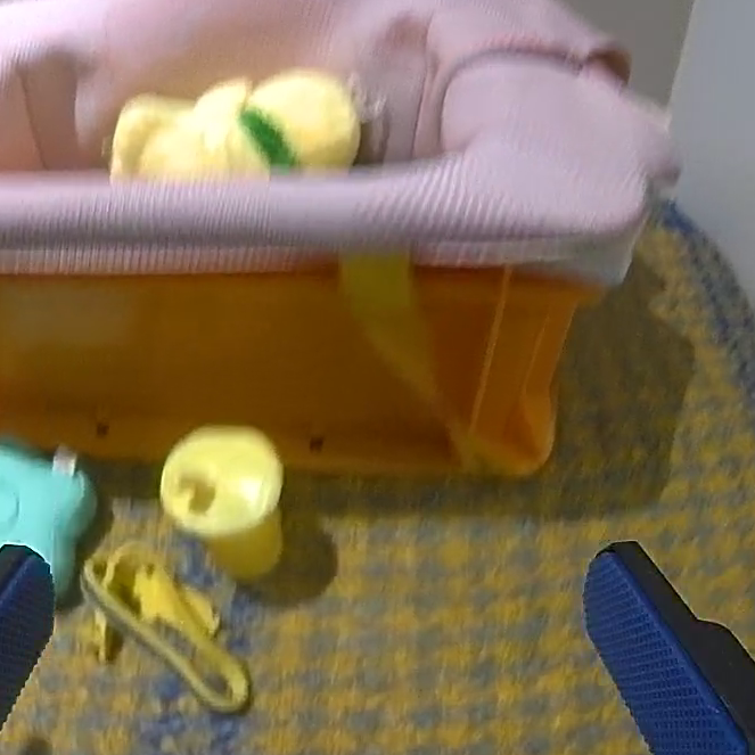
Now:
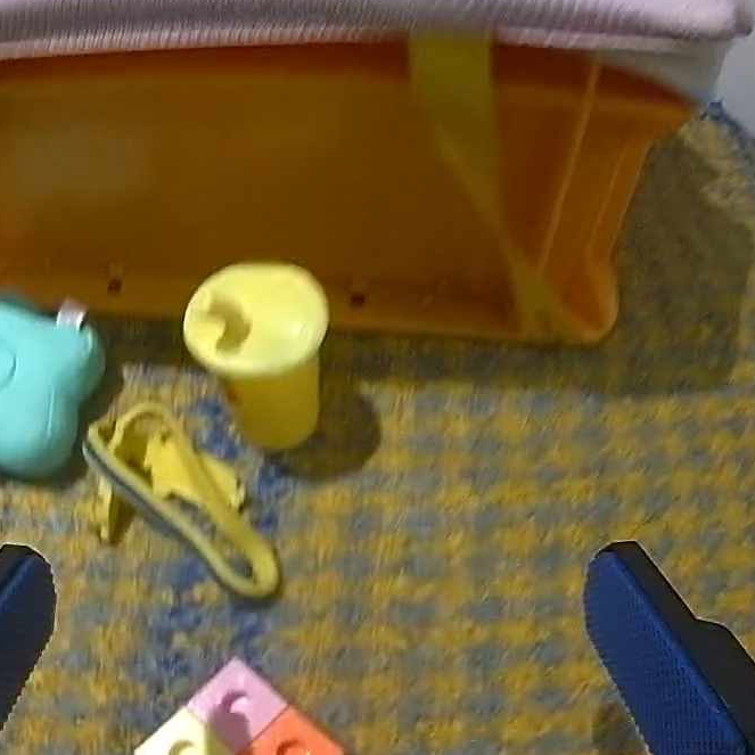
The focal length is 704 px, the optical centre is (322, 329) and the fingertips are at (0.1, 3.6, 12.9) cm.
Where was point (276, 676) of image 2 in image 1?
out of view
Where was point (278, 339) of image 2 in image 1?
[239, 504]
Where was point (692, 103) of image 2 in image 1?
[602, 287]
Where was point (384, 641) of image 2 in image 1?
[338, 744]
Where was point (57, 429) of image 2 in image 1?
[57, 565]
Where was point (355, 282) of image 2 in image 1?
[314, 428]
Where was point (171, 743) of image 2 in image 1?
out of view
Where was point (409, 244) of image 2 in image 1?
[358, 400]
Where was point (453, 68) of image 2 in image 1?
[377, 286]
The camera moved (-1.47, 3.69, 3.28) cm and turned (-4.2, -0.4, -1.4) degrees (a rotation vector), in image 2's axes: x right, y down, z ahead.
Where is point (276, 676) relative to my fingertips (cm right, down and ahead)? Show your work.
Same point in image 1: out of view, so can't triangulate
Depth ~ 18.5 cm
Right of the camera ~ -1.3 cm
Down from the camera ~ 10.0 cm
From the fingertips = (right, down, depth) - fingertips = (-1.3, 10.0, 18.5) - (0.1, 3.6, 12.9) = (-1.4, 6.4, 5.6) cm
If I closed now, would that point be between the fingertips? no
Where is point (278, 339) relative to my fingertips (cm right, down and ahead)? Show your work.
Same point in image 1: (239, 504)
Lens distortion: small
Without the rotation = (239, 504) rotated by (4.2, 0.4, 1.4) degrees = (242, 448)
Shift in y = 448 - 339 = 109 px
Pixels from centre = 448 - 329 = 119 px
Depth = (focal length * move down - pixels from centre * move ahead) / shift = (704 * 3.69 - 119 * 3.28) / 109 = (2597.76 - 390.32) / 109 = 2207.44 / 109 = 20.3 cm
Right of the camera = (x - centre x) * depth / focal length = (278 - 322) * 20.3 / 704 = -1.3 cm
Down from the camera = (y - centre y) * depth / focal length = (339 - 329) * 20.3 / 704 = 0.3 cm
From the fingertips = (right, down, depth) - fingertips = (-1.3, 0.3, 20.3) - (0.1, 3.6, 12.9) = (-1.4, -3.3, 7.4) cm
If I closed now, would that point be between the fingertips? no
